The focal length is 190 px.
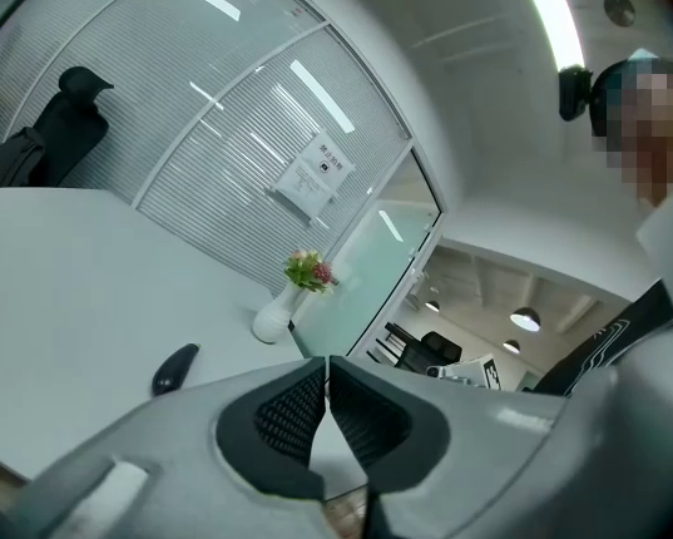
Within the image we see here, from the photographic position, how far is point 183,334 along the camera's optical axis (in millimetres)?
334

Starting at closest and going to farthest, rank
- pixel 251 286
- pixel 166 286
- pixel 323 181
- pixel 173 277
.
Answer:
pixel 166 286, pixel 173 277, pixel 251 286, pixel 323 181

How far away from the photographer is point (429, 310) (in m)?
6.050

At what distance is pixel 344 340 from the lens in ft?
6.409

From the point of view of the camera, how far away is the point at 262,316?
53.8 centimetres

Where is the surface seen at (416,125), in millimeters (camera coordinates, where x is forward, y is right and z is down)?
(1396, 736, -1298)

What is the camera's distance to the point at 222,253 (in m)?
0.951

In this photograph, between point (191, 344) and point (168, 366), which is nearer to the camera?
point (168, 366)

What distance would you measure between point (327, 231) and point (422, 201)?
128.9cm

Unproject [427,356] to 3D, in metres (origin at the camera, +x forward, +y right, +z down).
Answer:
(1.438, 0.772, 0.737)

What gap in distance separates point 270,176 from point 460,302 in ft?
21.300

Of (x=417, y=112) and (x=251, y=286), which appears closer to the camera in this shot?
(x=251, y=286)

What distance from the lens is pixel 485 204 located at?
6.351ft

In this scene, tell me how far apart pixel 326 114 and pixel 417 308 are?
6233 millimetres

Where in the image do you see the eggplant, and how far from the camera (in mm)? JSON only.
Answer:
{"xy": [176, 367], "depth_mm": 214}

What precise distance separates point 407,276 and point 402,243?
0.355m

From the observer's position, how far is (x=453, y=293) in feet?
17.980

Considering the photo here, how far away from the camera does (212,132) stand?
72.7cm
